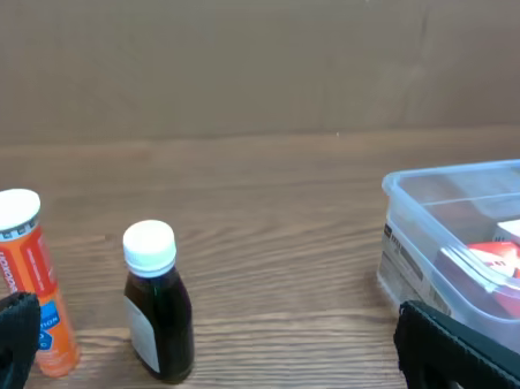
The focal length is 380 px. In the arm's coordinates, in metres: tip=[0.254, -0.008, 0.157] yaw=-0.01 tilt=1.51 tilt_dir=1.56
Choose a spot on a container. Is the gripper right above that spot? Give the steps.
Container: pixel (452, 200)
Where the gripper would land: below the picture
Error right in the picture ≈ 0.201 m
Error up in the picture ≈ 0.202 m
Picture right, in the arm's axes = (cos(yaw), sin(yaw)) = (cos(-0.01), sin(-0.01)) = (1.000, -0.010)
Picture up, in the arm's axes = (-sin(yaw), cos(yaw)) = (0.010, 1.000)
Move = error right × picture right + error up × picture up = 0.201 × (1.000, -0.010) + 0.202 × (0.010, 1.000) = (0.203, 0.200) m
Target = tip + move = (0.254, -0.008) + (0.203, 0.200) = (0.457, 0.192) m
Length of the move = √(0.203² + 0.200²) = 0.285 m
Lined up (within 0.02 m)? 0.285 ≥ 0.02, so no
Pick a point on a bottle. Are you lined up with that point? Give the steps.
Bottle: pixel (155, 295)
Where the gripper would land: below the picture
Error right in the picture ≈ -0.036 m
Error up in the picture ≈ 0.092 m
Picture right, in the arm's axes = (cos(yaw), sin(yaw)) = (cos(-0.01), sin(-0.01)) = (1.000, -0.010)
Picture up, in the arm's axes = (-sin(yaw), cos(yaw)) = (0.010, 1.000)
Move = error right × picture right + error up × picture up = -0.036 × (1.000, -0.010) + 0.092 × (0.010, 1.000) = (-0.035, 0.092) m
Target = tip + move = (0.254, -0.008) + (-0.035, 0.092) = (0.219, 0.084) m
Length of the move = √((-0.035)² + 0.092²) = 0.098 m
Lined up (within 0.02 m)? 0.098 ≥ 0.02, so no
